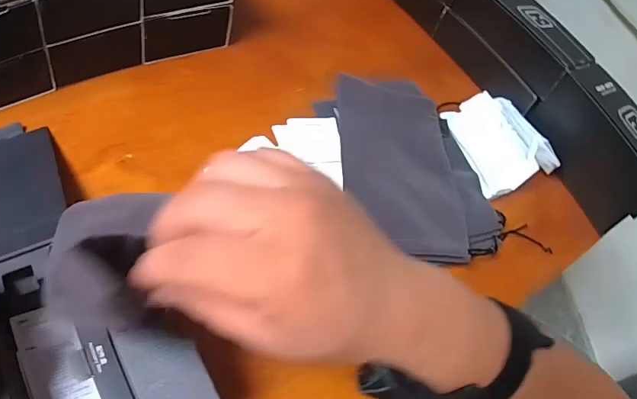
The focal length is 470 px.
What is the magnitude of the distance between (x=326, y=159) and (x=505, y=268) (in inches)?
8.49

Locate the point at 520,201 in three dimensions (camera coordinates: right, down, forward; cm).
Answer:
(23.1, -0.1, 50.1)

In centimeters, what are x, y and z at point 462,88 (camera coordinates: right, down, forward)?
(18.7, -14.5, 57.8)

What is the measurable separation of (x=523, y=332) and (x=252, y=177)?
0.172 meters

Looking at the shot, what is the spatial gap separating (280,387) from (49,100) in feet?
1.202

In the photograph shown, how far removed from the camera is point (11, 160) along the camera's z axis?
0.364 metres

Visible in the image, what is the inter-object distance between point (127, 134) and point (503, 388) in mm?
385

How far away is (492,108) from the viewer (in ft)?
1.783

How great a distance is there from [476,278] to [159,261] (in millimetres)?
342

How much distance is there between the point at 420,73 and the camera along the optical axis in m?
0.577

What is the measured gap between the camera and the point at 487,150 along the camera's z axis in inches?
19.95

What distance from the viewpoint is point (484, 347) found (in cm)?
22.8

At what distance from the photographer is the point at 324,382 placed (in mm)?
349

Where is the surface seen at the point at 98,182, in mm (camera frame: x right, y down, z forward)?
(-196, -18, 388)

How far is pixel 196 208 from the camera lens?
0.191 m

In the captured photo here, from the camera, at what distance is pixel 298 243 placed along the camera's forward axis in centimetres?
17.6

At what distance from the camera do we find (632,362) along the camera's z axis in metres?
1.038
